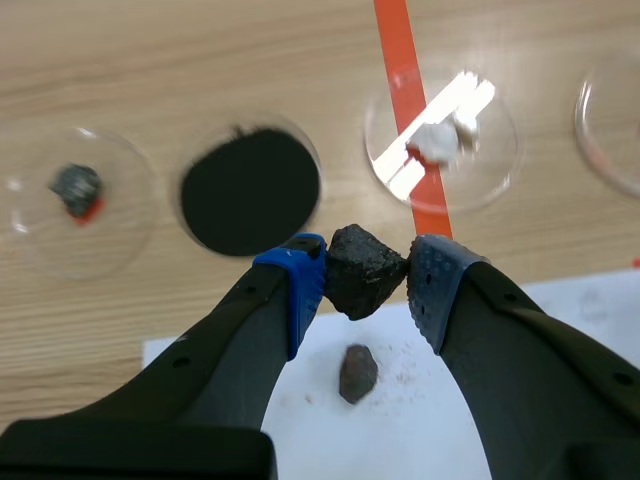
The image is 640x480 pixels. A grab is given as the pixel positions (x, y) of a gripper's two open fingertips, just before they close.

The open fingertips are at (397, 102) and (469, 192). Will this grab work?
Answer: Yes

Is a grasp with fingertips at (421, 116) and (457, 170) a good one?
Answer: Yes

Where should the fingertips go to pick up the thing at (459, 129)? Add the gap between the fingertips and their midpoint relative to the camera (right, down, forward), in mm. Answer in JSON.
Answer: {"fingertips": [[424, 108], [466, 172]], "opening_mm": 46, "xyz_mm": [71, -63, 229]}

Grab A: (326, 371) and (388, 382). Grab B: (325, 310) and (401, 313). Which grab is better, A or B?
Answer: A

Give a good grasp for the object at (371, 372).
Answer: [[319, 368], [396, 377]]

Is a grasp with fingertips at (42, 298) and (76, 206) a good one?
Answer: No

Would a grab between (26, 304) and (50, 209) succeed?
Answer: No

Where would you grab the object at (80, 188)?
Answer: [[71, 240], [99, 150]]

